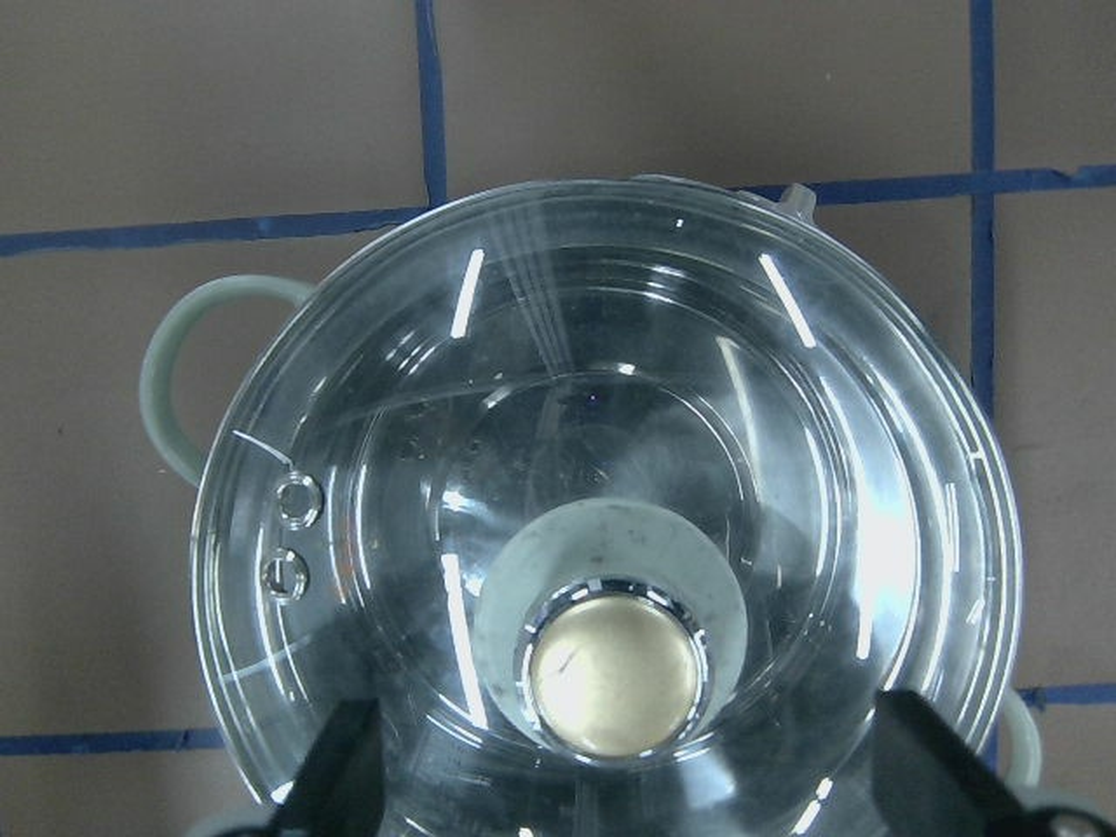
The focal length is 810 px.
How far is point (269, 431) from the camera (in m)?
0.242
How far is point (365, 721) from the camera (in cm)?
13.5
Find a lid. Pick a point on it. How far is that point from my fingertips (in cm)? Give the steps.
Where the fingertips would meet: at (623, 716), depth ~ 16.0 cm
Lid: at (513, 452), depth ~ 27.0 cm
Ahead = object depth - fingertip depth = 27.0 - 16.0 = 11.0 cm
Right of the fingertips ~ -2.9 cm
Down from the fingertips ~ -4.7 cm
Straight-line distance = sqrt(ahead**2 + right**2 + down**2) = sqrt(11.0**2 + (-2.9)**2 + (-4.7)**2) = 12.3 cm
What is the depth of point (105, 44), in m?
0.355
